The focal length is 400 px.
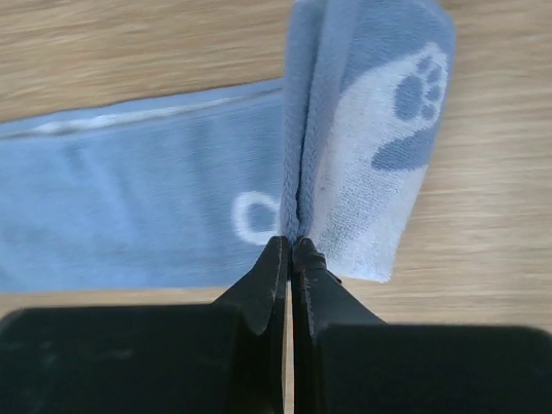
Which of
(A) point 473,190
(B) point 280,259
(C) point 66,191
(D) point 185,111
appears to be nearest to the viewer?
(B) point 280,259

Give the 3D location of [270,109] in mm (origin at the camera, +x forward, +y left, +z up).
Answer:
(243, 3, 59)

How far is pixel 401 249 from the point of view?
10.01 inches

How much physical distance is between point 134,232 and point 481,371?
0.942ft

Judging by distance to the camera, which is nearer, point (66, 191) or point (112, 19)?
point (112, 19)

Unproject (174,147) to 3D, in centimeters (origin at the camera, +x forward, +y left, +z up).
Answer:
(26.5, 6.6, 3.9)

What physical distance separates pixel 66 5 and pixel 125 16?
39mm

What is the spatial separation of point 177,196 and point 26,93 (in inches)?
4.79

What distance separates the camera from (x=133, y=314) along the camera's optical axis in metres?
0.04

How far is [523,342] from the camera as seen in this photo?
3.2 cm

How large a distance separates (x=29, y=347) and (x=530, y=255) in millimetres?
271

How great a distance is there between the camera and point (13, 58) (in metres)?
0.27

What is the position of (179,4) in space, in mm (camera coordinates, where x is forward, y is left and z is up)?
(234, 56, 118)

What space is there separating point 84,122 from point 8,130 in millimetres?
60

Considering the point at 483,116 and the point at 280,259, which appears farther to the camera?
the point at 483,116

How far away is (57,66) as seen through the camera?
263 millimetres

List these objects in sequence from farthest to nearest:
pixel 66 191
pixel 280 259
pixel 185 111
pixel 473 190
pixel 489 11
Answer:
pixel 66 191 > pixel 185 111 > pixel 473 190 > pixel 489 11 > pixel 280 259

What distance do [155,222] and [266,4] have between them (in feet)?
0.53

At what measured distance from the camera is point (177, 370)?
3.2cm

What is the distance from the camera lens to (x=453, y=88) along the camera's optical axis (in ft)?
0.71

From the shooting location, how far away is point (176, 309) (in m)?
0.04

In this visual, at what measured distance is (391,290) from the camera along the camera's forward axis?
0.870ft

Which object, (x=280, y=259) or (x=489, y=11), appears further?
(x=489, y=11)
